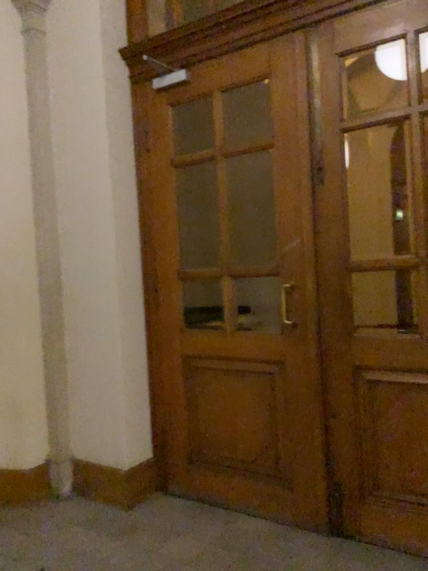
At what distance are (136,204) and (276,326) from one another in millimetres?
1246

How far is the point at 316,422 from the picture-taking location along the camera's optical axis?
264 cm

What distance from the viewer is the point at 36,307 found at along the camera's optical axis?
3282mm

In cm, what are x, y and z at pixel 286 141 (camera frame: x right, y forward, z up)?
(39, 267, 77)

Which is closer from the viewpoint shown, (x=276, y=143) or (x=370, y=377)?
(x=370, y=377)

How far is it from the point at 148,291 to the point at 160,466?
1.13 m

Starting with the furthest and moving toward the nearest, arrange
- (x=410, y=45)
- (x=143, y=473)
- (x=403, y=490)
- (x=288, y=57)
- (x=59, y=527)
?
(x=143, y=473)
(x=59, y=527)
(x=288, y=57)
(x=403, y=490)
(x=410, y=45)

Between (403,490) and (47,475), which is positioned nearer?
(403,490)

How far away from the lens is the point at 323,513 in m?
2.65

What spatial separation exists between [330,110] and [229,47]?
71cm

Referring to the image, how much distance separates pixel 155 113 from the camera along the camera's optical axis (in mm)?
3246

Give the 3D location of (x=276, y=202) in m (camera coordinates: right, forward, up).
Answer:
(0.34, 2.69, 0.45)

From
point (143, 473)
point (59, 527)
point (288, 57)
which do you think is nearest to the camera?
point (288, 57)

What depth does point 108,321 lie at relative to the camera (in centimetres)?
315

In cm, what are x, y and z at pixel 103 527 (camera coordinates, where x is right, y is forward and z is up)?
(-62, 285, -136)

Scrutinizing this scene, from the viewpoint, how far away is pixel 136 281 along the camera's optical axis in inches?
129

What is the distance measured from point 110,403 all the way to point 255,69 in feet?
7.18

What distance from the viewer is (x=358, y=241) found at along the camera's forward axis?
2.51 metres

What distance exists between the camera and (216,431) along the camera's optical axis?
120 inches

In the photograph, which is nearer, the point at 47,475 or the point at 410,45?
the point at 410,45

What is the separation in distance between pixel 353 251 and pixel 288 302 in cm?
45

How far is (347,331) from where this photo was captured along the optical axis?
2.55 meters

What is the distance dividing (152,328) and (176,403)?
50 centimetres
